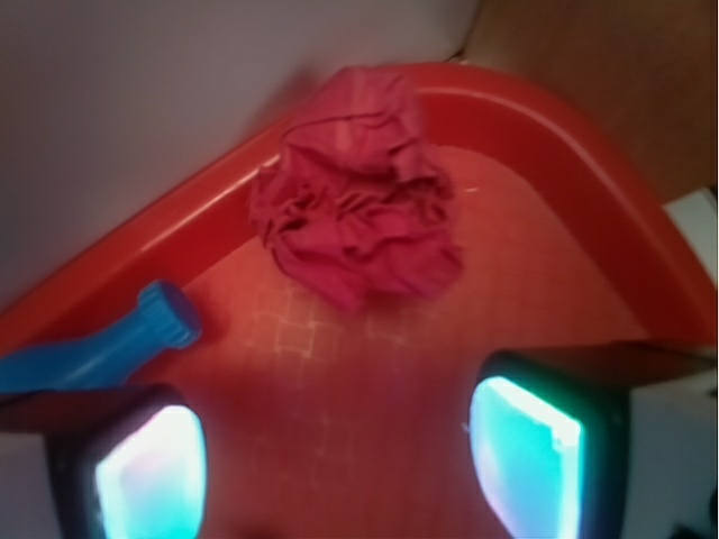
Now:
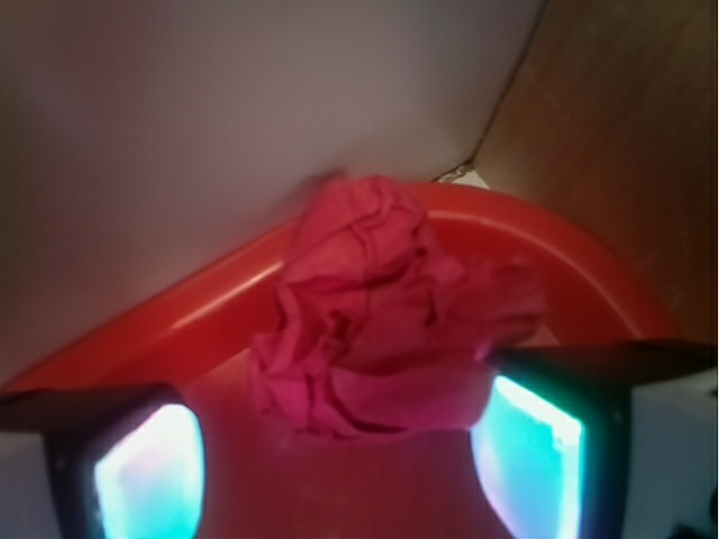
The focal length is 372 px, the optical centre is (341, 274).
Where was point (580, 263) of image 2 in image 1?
[559, 125]
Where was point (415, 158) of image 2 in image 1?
[413, 43]
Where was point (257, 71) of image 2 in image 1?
out of view
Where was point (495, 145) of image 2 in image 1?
[484, 31]
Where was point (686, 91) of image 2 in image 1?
out of view
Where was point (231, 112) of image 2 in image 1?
out of view
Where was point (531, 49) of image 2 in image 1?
out of view
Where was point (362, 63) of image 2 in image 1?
out of view
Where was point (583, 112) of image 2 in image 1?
out of view
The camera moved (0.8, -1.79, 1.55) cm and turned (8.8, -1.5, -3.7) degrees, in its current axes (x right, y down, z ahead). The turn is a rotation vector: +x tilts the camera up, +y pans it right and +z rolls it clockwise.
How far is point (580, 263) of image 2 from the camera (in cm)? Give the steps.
Same point in image 1: (559, 125)
Lens distortion: too large to triangulate
Depth ≈ 7.9 cm
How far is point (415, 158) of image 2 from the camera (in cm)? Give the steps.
Same point in image 1: (413, 43)
Lens distortion: too large to triangulate
Depth ≈ 9.3 cm
